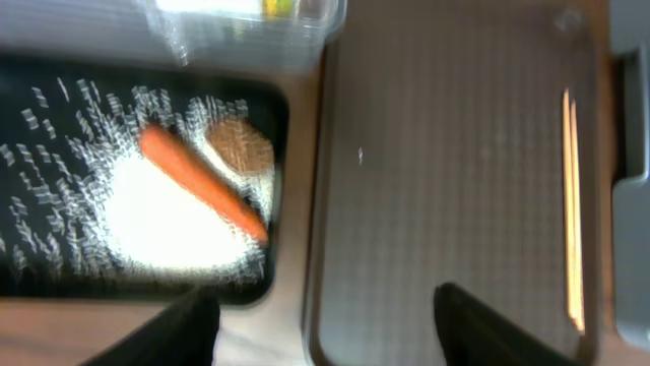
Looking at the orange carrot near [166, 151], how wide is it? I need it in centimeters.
2.4
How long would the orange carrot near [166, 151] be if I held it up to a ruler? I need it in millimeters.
135
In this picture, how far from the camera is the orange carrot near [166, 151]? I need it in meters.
0.268
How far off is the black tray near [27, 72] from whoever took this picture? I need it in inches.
11.2
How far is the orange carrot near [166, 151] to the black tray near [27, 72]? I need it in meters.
0.149
